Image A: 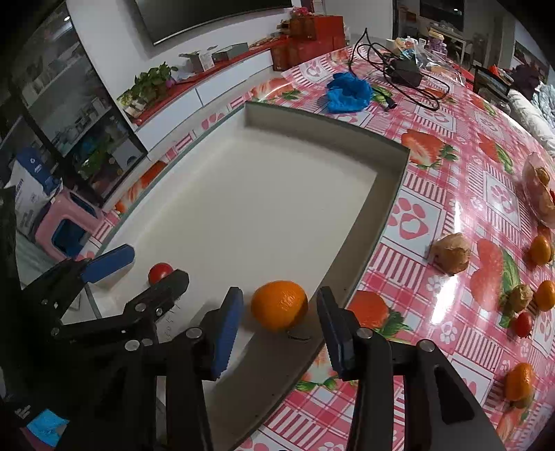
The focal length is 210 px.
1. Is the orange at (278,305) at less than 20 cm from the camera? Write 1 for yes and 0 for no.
1
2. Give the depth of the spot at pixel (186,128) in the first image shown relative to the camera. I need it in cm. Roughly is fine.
Estimated at 128 cm.
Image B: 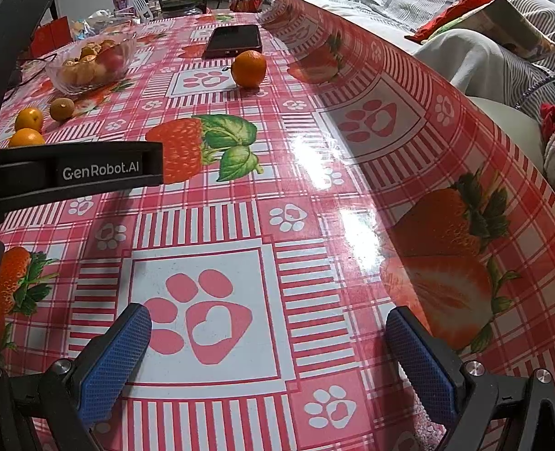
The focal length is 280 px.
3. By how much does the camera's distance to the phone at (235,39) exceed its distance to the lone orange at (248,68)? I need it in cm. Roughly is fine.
Just about 11 cm.
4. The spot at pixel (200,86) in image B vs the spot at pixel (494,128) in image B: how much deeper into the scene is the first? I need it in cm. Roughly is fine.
I'd say 15 cm.
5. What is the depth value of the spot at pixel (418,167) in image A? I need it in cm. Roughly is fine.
Somewhere near 19 cm.
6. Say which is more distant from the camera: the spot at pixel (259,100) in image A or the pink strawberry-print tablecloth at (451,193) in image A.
The spot at pixel (259,100) in image A, I'd say.
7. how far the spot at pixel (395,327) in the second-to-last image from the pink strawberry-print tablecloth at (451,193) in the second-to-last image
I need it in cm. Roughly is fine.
It's about 15 cm.
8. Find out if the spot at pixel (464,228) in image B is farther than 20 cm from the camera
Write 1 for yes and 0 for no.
0
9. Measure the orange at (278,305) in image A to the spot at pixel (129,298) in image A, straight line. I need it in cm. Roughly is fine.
My estimate is 15 cm.
